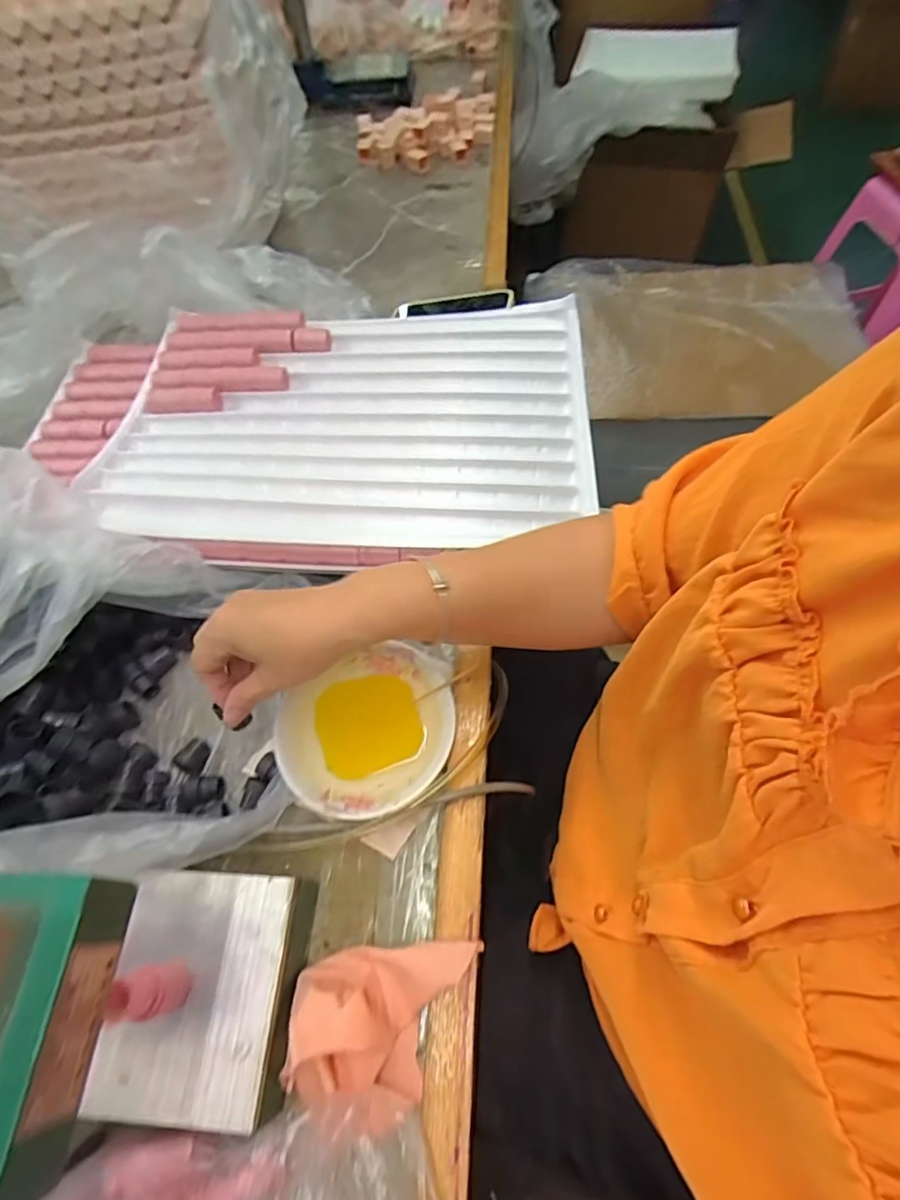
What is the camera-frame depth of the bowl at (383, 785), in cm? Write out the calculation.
Opposite edges: (273, 729), (456, 729)
True span parallel to the image plane ≈ 14.0 cm
Span in the image = 456 - 273 = 183 px
Focal length ≈ 560 px
Depth = focal length × true span / span in the image = 560 × 14.0 / 183 = 42.8 cm
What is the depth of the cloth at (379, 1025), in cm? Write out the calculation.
Opposite edges: (288, 1094), (479, 945)
True span parallel to the image plane ≈ 14.3 cm
Span in the image = √((479 - 288)² + (1094 - 945)²) = 242 px
Depth = focal length × true span / span in the image = 560 × 14.3 / 242 = 33.1 cm
